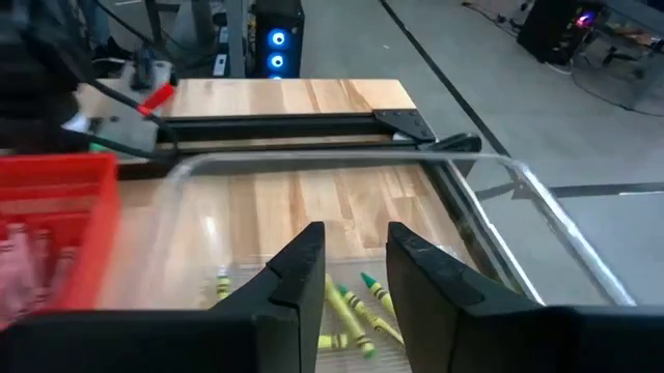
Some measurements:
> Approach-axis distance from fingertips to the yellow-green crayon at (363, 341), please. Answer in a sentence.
The along-axis distance from the fingertips to the yellow-green crayon at (363, 341) works out to 3.4 inches.
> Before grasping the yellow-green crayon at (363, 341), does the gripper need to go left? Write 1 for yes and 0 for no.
0
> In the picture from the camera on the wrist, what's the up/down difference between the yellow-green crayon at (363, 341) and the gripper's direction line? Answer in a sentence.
In the end effector frame, the vertical misalignment between the approach axis and the yellow-green crayon at (363, 341) is 5.2 inches down.
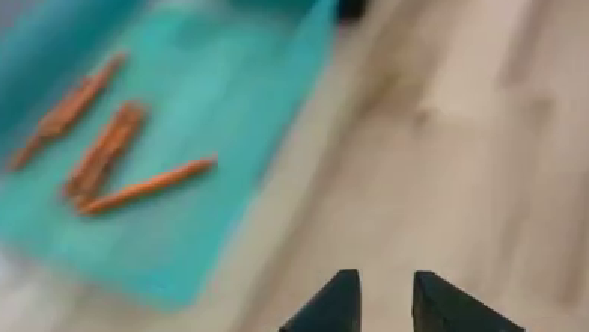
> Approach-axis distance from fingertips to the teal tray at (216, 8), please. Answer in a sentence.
The along-axis distance from the fingertips to the teal tray works out to 13.4 inches.
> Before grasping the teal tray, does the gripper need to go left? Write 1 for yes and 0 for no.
1
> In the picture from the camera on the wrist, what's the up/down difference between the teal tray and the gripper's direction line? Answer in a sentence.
In the end effector frame, the vertical misalignment between the approach axis and the teal tray is 2.9 inches up.
